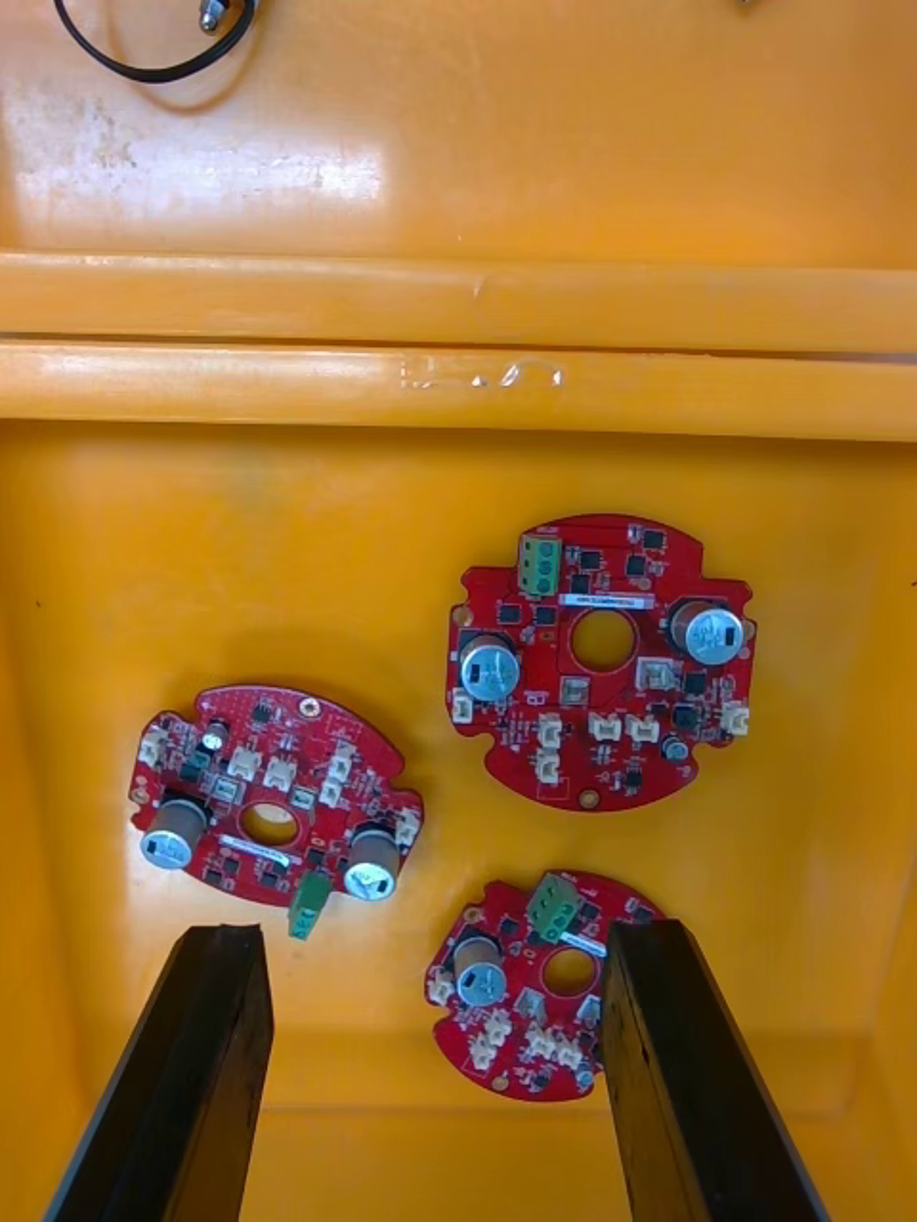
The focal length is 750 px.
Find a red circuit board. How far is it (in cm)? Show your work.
Location: (639, 569)
Edge pixels: (450, 649), (750, 677)
Span in the image = √((750 - 450)² + (677 - 649)²) = 301 px
Physical span ≈ 9.1 cm
Distance from the camera = focal length · physical span / span in the image = 750 · 9.1 / 301 = 22.7 cm
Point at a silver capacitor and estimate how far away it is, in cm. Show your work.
Location: (176, 829)
Edge pixels: (159, 865), (189, 801)
Span in the image = √((189 - 159)² + (865 - 801)²) = 71 px
Physical span ≈ 2.1 cm
Distance from the camera = focal length · physical span / span in the image = 750 · 2.1 / 71 = 22.2 cm
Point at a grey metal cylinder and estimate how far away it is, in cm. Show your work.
Location: (478, 969)
Edge pixels: (454, 974), (502, 968)
Span in the image = √((502 - 454)² + (974 - 968)²) = 48 px
Physical span ≈ 1.6 cm
Distance from the camera = focal length · physical span / span in the image = 750 · 1.6 / 48 = 25.0 cm
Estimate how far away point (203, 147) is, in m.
0.19
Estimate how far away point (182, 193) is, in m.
0.19
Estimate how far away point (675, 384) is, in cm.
14.7
